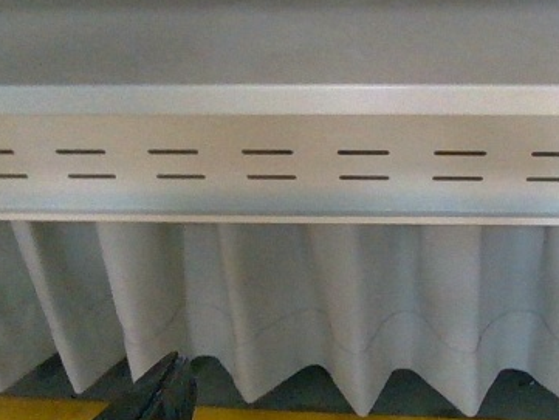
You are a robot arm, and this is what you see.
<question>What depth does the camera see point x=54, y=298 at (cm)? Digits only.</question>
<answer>80.8</answer>
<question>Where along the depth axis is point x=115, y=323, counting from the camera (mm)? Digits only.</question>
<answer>877</answer>
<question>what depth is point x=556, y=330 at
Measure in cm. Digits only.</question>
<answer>71.4</answer>
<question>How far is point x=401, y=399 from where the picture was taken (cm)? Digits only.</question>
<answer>81.7</answer>
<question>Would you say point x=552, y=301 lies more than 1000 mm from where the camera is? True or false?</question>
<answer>false</answer>
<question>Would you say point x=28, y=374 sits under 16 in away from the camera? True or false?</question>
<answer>false</answer>
